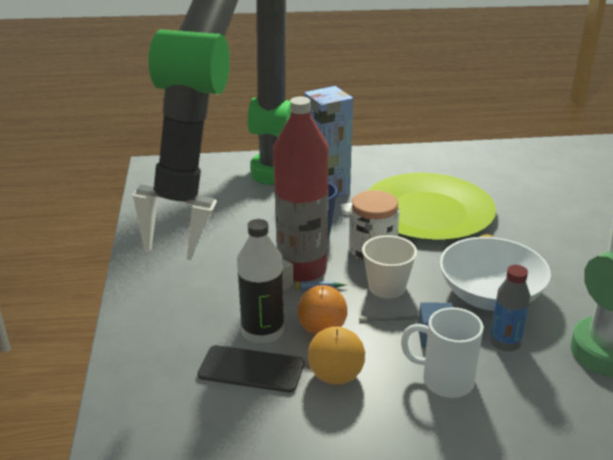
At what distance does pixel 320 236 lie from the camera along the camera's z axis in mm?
1243

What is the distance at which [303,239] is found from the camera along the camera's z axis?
48.45 inches

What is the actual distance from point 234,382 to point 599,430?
502 millimetres

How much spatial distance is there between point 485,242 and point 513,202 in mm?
254

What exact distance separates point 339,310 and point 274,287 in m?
0.106

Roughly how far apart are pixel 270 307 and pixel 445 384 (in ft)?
0.911

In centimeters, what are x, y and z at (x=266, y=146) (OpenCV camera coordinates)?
(-8.2, -17.2, 154.0)

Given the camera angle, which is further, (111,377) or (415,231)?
(415,231)

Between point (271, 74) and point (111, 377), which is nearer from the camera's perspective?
point (111, 377)

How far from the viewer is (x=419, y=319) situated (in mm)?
1157

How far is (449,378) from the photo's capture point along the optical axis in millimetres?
1022

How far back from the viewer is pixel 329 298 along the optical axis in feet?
3.681

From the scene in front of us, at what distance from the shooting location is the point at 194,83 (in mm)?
936

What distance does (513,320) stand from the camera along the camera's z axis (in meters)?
1.089

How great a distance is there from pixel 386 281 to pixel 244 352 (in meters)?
0.260

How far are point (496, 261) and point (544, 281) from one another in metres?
0.107

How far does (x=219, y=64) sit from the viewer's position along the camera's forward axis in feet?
3.112

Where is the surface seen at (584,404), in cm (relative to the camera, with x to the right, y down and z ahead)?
(38.7, 24.3, 102.6)

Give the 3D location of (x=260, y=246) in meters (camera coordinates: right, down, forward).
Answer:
(-0.066, 0.024, 1.069)

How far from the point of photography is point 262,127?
4.959 ft
